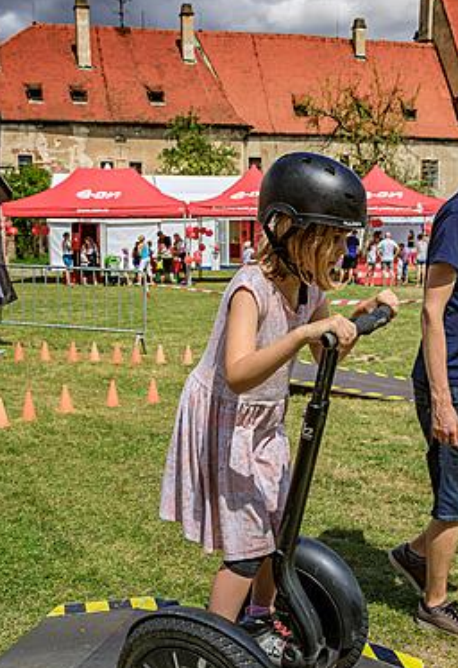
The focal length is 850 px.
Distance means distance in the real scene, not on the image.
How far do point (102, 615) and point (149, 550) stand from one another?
1191 millimetres

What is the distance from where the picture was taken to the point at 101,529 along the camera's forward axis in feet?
17.6

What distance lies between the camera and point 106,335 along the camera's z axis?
15709 mm

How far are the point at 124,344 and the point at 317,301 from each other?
37.6 ft

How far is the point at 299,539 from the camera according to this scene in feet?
9.44

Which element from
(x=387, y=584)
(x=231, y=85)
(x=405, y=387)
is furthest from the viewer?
(x=231, y=85)

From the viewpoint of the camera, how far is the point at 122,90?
51.0 m

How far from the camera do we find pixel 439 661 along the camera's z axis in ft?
12.2

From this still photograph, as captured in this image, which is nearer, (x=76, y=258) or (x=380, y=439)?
(x=380, y=439)

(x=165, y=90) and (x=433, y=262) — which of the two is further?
(x=165, y=90)

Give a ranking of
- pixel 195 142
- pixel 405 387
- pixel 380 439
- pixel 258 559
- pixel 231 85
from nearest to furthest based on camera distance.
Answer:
pixel 258 559
pixel 380 439
pixel 405 387
pixel 195 142
pixel 231 85

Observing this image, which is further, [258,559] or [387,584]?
[387,584]

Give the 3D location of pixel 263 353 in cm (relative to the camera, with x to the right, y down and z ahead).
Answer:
(10, 6, 242)

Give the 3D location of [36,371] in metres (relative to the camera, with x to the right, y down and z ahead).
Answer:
(-2.60, 0.51, 11.53)

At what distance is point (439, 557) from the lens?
393 centimetres

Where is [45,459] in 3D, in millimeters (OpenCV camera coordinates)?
(-1528, 1045, 7041)

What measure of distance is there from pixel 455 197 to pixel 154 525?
9.52 ft

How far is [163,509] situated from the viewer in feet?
9.46

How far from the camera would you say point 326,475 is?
21.4 feet

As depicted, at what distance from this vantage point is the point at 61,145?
49512 millimetres

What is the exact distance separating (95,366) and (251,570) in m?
9.35

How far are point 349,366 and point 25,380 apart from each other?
4.55 meters

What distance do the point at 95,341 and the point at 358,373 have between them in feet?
18.9
